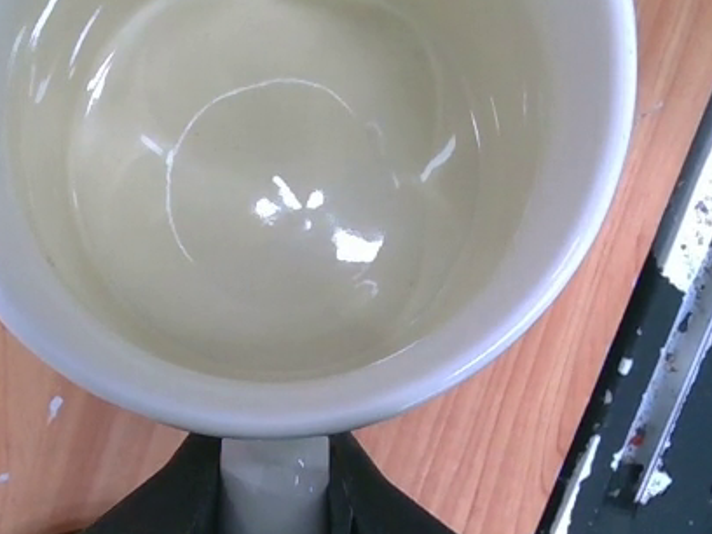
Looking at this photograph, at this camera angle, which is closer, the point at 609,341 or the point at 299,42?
the point at 299,42

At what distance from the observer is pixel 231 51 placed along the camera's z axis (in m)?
0.136

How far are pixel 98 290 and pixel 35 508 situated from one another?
11.6 cm

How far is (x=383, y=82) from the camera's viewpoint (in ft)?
0.454

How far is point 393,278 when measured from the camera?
134 millimetres

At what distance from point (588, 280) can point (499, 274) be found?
4.25 inches

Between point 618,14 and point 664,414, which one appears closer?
point 618,14

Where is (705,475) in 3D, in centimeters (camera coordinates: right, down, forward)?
(9.6, 5.8, 21.1)

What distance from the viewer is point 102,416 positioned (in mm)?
197

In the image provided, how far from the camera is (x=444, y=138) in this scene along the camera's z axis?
13.6 cm

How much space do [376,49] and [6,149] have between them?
0.067 m

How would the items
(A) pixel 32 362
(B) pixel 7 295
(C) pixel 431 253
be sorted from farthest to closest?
(A) pixel 32 362
(C) pixel 431 253
(B) pixel 7 295

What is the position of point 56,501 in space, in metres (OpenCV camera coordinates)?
(-0.083, 0.065, 0.198)

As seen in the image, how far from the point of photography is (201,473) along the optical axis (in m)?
0.102

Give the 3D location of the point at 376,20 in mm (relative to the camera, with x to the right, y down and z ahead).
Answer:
(3, -43, 136)

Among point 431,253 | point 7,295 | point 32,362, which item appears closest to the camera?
point 7,295

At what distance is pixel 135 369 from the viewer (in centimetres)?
9.4

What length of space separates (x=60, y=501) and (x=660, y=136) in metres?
0.187

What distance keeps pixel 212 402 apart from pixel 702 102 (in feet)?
0.534

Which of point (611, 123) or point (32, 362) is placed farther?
point (32, 362)

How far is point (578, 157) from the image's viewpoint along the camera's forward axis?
10.2 centimetres

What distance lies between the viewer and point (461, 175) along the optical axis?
0.134 meters
